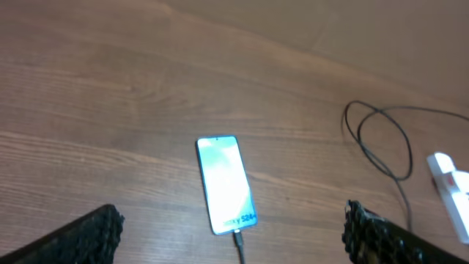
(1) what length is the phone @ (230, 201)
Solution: Estimated 6.2 inches.
